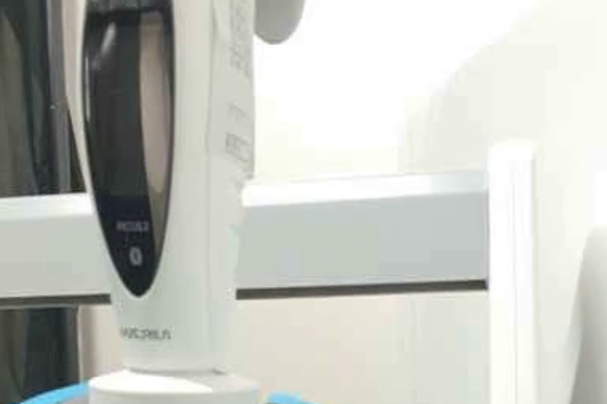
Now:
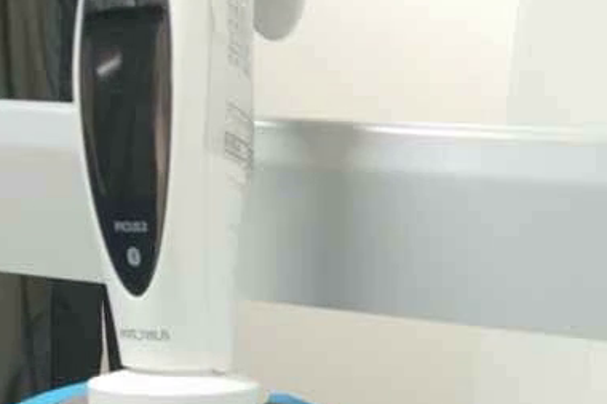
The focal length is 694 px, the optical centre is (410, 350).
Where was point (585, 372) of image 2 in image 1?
[468, 386]
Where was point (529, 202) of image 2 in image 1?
[374, 206]
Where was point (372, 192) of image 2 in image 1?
[282, 212]
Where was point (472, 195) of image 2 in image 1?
[341, 207]
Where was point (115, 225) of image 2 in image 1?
on the gripper
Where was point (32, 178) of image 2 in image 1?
[63, 236]
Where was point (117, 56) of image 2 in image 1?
moved
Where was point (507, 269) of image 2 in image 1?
[366, 246]
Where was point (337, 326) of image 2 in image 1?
out of view
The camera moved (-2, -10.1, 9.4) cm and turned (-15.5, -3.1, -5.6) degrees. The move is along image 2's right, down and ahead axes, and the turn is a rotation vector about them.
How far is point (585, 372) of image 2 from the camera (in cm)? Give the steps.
Match in image 1: (468, 386)
Lens distortion: small
Without the rotation = (468, 386) rotated by (15.5, 3.1, 5.6) degrees = (513, 203)
Disparity in y = 203 - 372 = -169 px
Pixels from centre = 203 - 350 = -147 px
Depth = (focal length · move down - pixels from centre · move ahead) / disparity = (694 · (-10.1) - (-147) · 9.4) / (-169) = (-7009.4 - (-1381.8)) / (-169) = -5627.6 / (-169) = 33.3 cm
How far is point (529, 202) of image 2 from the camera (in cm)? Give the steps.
Match in image 1: (374, 206)
Lens distortion: small
Without the rotation = (374, 206) rotated by (15.5, 3.1, 5.6) degrees = (436, -8)
Disparity in y = -8 - 202 = -210 px
Pixels from centre = -8 - 350 = -358 px
Depth = (focal length · move down - pixels from centre · move ahead) / disparity = (694 · (-10.1) - (-358) · 9.4) / (-210) = (-7009.4 - (-3365.2)) / (-210) = -3644.2 / (-210) = 17.4 cm
